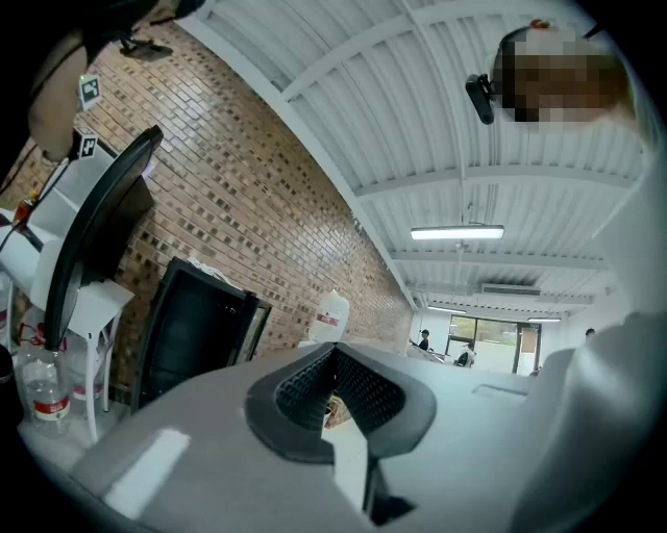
### Can you measure the fridge at <192, 323> to the surface at <396, 276>? Give it in metres.
around 3.60 m

### Quick one: the fridge at <192, 323> nearer the lens than the surface at <396, 276>? (yes/no)
yes

### The surface at <279, 328> and the surface at <395, 302>: which is further from the camera?
the surface at <395, 302>

### How far from the camera would you say the surface at <479, 275> is? Give it in metres.
around 2.80 m

### Can you tell if the surface at <271, 290> is more than 2 m away from the camera? (yes/no)
no

